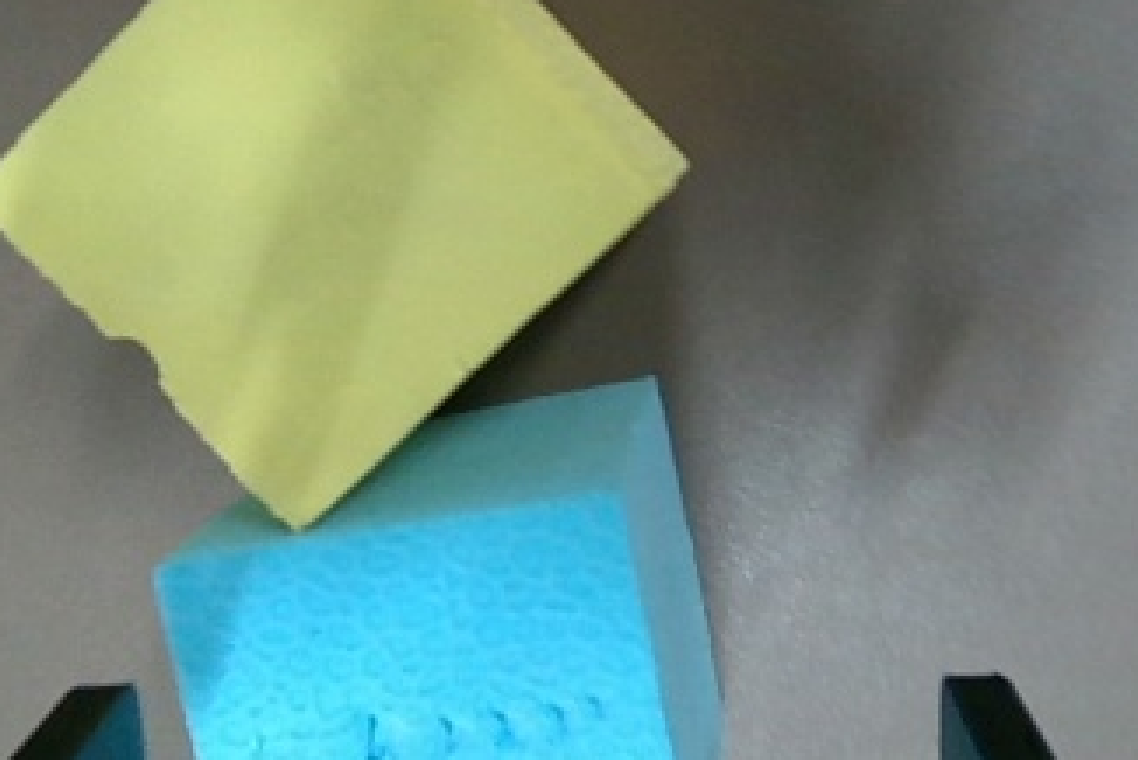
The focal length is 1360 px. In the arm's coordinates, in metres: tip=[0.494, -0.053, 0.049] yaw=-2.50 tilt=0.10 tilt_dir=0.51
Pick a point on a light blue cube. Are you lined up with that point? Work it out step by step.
Light blue cube: at (449, 740)
Spot straight below the gripper: (546, 712)
Gap right in the picture ≈ -0.011 m
Gap up in the picture ≈ -0.003 m
Picture right, in the arm's axes = (cos(yaw), sin(yaw)) = (cos(-2.50), sin(-2.50)) = (-0.801, -0.598)
Picture up, in the arm's axes = (-sin(yaw), cos(yaw)) = (0.598, -0.801)
Move = gap right * picture right + gap up * picture up = -0.011 * (-0.801, -0.598) + (-0.003) * (0.598, -0.801) = (0.007, 0.009) m
New position = tip + move = (0.494, -0.053) + (0.007, 0.009) = (0.501, -0.044) m
Length of the move = sqrt(0.007^2 + 0.009^2) = 0.011 m
Lined up (within 0.02 m)? 0.011 < 0.02, so yes
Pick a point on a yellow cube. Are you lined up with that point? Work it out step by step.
Yellow cube: at (330, 215)
Spot straight below the gripper: (546, 712)
Gap right in the picture ≈ -0.023 m
Gap up in the picture ≈ 0.061 m
Picture right, in the arm's axes = (cos(yaw), sin(yaw)) = (cos(-2.50), sin(-2.50)) = (-0.801, -0.598)
Picture up, in the arm's axes = (-sin(yaw), cos(yaw)) = (0.598, -0.801)
Move = gap right * picture right + gap up * picture up = -0.023 * (-0.801, -0.598) + 0.061 * (0.598, -0.801) = (0.055, -0.035) m
New position = tip + move = (0.494, -0.053) + (0.055, -0.035) = (0.549, -0.088) m
Length of the move = sqrt(0.055^2 + (-0.035)^2) = 0.065 m
Lined up (within 0.02 m)? 0.065 >= 0.02, so no
